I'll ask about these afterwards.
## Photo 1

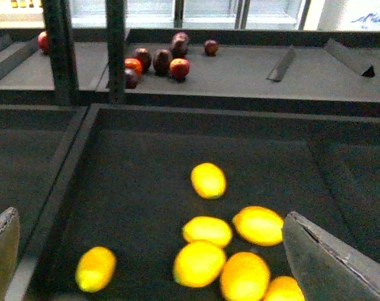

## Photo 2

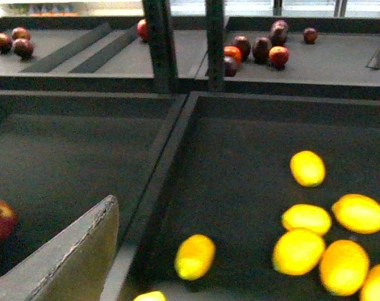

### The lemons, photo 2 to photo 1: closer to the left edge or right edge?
Left edge.

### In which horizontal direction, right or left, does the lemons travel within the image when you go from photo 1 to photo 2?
Right.

